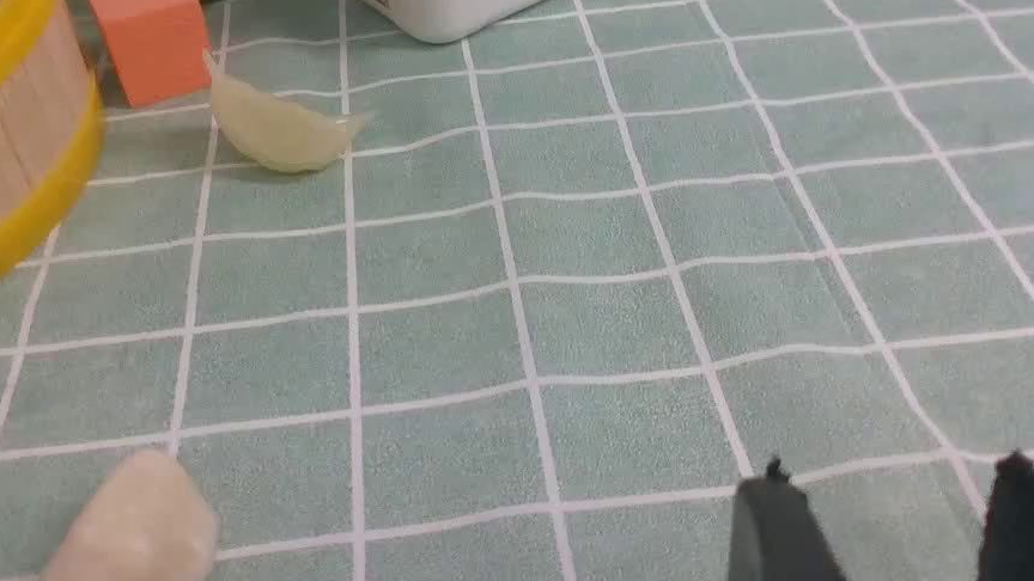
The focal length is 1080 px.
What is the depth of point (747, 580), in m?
0.095
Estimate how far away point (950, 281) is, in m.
0.306
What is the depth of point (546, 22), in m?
0.428
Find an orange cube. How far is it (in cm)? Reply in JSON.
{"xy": [146, 4], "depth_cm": 38.1}
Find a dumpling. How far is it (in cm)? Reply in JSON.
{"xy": [131, 566], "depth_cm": 23.5}
